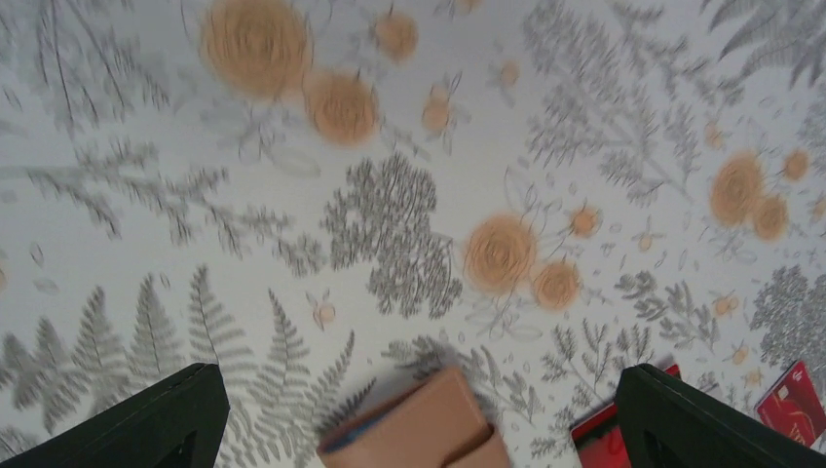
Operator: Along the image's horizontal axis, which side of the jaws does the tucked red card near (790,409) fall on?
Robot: right
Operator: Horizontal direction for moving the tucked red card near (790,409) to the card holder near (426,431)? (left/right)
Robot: left
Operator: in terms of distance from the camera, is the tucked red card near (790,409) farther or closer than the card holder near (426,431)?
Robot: farther
